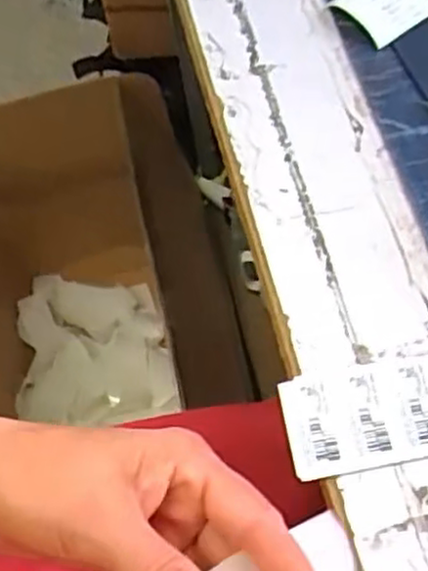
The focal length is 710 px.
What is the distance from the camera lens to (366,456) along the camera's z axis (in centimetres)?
33.1

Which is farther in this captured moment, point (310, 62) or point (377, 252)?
point (310, 62)

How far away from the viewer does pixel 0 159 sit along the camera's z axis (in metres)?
1.052

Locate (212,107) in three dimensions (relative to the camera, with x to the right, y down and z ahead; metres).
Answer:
(0.000, -0.109, 0.474)

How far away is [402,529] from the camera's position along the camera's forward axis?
1.028ft

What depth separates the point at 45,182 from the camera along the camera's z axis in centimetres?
107.7

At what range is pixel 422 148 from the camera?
1.419 feet

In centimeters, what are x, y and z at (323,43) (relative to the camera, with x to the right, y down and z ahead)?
(7.2, -15.3, 48.8)

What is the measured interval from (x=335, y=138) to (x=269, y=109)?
0.159 ft

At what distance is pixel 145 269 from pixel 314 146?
0.787 meters

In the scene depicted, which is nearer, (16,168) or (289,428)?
(289,428)

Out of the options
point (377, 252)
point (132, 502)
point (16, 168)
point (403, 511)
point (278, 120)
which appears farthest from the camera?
point (16, 168)

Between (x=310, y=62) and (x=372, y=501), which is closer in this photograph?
(x=372, y=501)

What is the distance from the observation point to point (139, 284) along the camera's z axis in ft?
4.059

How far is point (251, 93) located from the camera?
18.74 inches

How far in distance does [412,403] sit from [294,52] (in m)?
0.258

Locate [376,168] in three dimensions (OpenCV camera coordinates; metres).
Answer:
(0.097, -0.067, 0.431)

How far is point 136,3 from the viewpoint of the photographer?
1.051 metres

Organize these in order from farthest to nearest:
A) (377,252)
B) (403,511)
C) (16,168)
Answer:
(16,168)
(377,252)
(403,511)

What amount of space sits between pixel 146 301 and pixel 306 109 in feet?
2.633

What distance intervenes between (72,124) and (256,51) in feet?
1.858

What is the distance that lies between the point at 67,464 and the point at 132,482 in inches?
0.92

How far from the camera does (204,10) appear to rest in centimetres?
52.9
